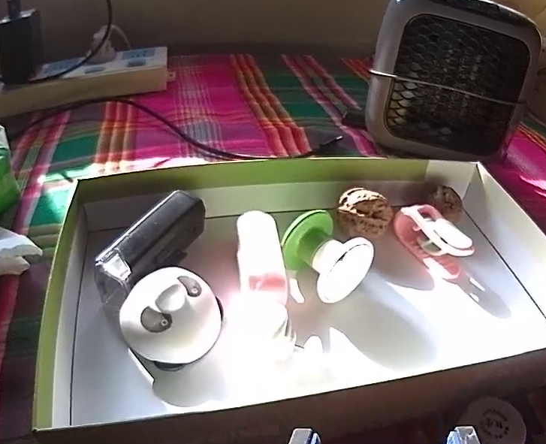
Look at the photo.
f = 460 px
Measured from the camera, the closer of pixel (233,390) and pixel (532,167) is pixel (233,390).
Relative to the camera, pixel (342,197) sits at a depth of 24.7cm.
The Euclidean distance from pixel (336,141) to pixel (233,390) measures 22.2cm.
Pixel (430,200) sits 26.2cm from the camera.
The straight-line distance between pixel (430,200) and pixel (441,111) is 9.5cm.
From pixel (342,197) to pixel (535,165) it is 24.8cm.
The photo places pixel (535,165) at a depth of 38.2cm.
